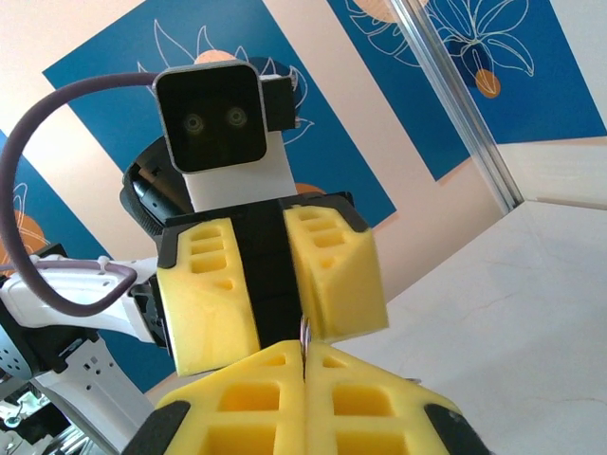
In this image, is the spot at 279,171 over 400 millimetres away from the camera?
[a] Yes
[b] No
b
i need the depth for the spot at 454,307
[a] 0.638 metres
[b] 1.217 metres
a
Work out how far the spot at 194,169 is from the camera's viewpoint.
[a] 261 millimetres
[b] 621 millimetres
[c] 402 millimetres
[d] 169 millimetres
d
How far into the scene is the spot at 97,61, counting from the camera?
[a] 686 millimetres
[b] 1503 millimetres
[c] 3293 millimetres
a
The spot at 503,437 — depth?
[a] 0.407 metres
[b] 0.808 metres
a
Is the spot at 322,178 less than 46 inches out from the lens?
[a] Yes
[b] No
a
